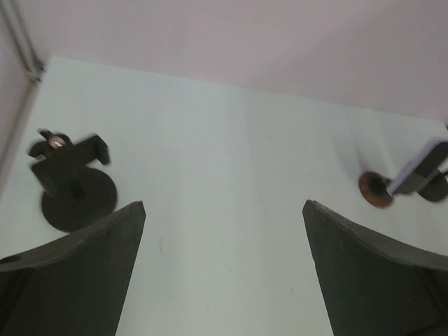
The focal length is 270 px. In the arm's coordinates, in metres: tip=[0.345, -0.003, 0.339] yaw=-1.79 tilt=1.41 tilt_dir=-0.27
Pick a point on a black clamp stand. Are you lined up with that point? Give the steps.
Black clamp stand: pixel (80, 192)
Going straight down, the gripper lands at: (170, 282)
Error right in the image ≈ -0.154 m
Error up in the image ≈ 0.124 m
Image right, in the arm's axes = (cos(yaw), sin(yaw)) = (cos(-1.79), sin(-1.79)) = (-0.217, -0.976)
Image up, in the arm's axes = (-sin(yaw), cos(yaw)) = (0.976, -0.217)
Move = error right × image right + error up × image up = -0.154 × (-0.217, -0.976) + 0.124 × (0.976, -0.217) = (0.154, 0.123) m
Target = tip + move = (0.345, -0.003) + (0.154, 0.123) = (0.499, 0.120) m
Distance to move = √(0.154² + 0.123²) = 0.197 m
Lined up (within 0.02 m)? 0.197 ≥ 0.02, so no
